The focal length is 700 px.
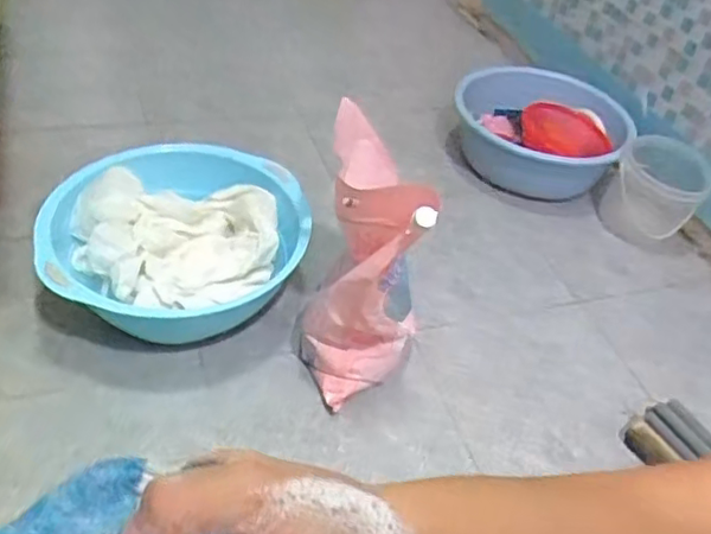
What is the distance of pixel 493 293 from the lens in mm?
1132

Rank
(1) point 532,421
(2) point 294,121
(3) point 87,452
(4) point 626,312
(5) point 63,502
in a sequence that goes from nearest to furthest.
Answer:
(5) point 63,502
(3) point 87,452
(1) point 532,421
(4) point 626,312
(2) point 294,121

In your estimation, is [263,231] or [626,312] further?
[626,312]

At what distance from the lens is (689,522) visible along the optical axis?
0.840ft

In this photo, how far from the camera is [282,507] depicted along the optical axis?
0.233 meters

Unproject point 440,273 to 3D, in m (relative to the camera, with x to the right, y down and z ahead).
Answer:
(0.139, 0.011, 1.155)

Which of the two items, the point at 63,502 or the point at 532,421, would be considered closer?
the point at 63,502

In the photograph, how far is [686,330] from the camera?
1.127 metres

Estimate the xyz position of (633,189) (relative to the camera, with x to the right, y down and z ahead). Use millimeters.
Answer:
(496, -139, 1249)

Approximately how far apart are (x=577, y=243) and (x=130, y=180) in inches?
29.64

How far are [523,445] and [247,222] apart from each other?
491 mm

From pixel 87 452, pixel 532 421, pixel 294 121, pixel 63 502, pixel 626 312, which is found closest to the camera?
pixel 63 502

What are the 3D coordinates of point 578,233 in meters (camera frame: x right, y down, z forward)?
(0.402, -0.061, 1.260)

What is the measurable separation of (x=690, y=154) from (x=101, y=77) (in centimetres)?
129.7

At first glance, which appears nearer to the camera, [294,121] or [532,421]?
[532,421]

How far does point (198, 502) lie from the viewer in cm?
22.6

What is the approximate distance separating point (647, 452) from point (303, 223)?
55.2 cm

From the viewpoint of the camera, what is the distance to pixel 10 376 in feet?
2.911

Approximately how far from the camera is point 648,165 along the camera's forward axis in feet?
4.222

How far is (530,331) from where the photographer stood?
42.60 inches

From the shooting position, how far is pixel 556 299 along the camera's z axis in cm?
113.2

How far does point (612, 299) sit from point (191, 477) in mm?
1040

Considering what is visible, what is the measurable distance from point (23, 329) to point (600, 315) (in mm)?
859
